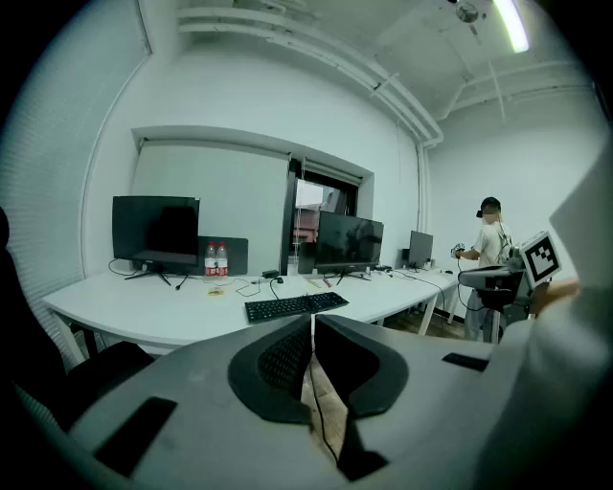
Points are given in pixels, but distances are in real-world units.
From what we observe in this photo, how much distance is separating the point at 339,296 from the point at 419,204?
201.7 cm

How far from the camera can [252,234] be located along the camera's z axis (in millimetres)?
1050

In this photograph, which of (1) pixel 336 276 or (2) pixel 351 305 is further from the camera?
(1) pixel 336 276

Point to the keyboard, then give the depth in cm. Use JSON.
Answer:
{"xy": [295, 307], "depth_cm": 53.2}

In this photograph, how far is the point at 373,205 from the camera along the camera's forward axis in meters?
1.326

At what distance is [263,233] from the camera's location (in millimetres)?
1087

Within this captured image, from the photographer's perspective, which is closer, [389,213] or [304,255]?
[304,255]

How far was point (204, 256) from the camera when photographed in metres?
0.748

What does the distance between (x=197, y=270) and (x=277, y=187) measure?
32.39 inches

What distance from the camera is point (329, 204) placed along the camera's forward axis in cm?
152.7

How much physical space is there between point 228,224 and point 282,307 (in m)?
0.768

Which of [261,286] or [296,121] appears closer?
[261,286]

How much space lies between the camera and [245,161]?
0.965 meters

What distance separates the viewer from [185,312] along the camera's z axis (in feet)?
1.311

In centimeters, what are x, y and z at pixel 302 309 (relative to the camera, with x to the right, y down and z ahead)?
(-2.4, 24.8, 52.0)

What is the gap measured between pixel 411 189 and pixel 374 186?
84.0 centimetres

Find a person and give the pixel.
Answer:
(491, 251)

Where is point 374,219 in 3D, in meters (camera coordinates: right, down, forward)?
(0.654, -0.245, 1.342)

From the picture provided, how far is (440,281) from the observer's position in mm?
1039
